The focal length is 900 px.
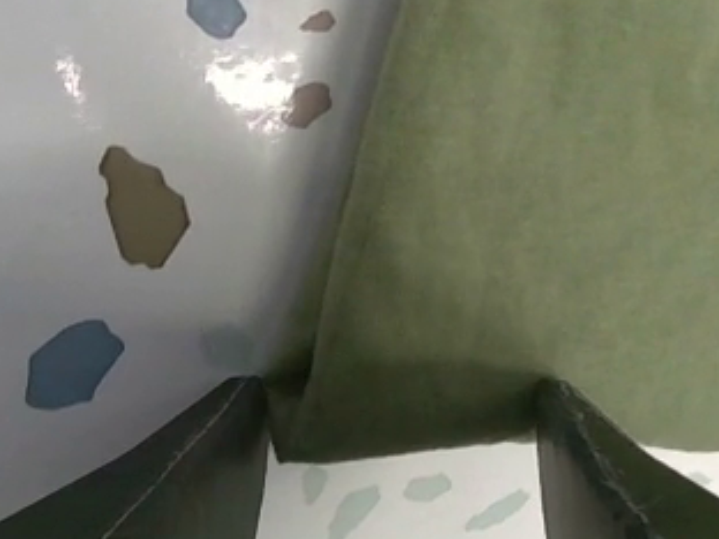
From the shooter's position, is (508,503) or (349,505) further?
(508,503)

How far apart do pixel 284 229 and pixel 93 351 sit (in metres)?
0.034

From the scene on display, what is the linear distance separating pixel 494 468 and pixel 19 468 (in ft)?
0.316

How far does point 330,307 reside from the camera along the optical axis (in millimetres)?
138

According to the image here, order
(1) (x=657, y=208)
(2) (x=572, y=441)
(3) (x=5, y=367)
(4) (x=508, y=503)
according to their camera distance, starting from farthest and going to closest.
(4) (x=508, y=503) > (1) (x=657, y=208) > (3) (x=5, y=367) > (2) (x=572, y=441)

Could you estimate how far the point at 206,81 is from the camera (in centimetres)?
12.8

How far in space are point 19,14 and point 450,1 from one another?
56 mm

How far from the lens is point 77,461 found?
145mm

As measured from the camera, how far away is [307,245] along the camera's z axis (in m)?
0.147

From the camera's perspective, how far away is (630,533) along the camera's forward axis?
8.2 cm

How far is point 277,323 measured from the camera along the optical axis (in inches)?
5.94

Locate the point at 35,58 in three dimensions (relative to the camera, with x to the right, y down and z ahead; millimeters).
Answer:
(-41, -27, 117)

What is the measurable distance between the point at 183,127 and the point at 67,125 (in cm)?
1.5

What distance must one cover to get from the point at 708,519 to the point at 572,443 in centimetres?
2.6

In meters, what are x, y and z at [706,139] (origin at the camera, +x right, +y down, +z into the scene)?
(0.062, -0.023, 0.154)

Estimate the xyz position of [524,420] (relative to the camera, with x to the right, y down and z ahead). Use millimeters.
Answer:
(30, 27, 160)

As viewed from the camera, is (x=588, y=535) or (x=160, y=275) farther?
(x=160, y=275)

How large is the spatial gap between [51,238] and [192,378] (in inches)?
1.32

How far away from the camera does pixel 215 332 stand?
146 mm

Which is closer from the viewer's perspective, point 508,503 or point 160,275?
point 160,275

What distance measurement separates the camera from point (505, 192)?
0.141 metres

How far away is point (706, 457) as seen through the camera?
232 millimetres

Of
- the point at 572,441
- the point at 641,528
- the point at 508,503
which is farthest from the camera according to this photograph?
the point at 508,503
